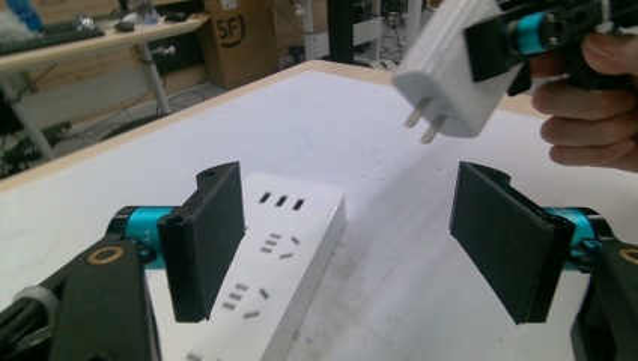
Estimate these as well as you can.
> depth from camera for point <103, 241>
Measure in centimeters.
6.9 cm.
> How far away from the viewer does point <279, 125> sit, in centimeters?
41.8 cm.
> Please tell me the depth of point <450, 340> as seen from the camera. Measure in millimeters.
180 mm.
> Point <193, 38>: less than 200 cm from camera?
No.
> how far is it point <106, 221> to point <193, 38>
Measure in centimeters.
264.4 cm.
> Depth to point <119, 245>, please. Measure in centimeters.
6.8 cm.
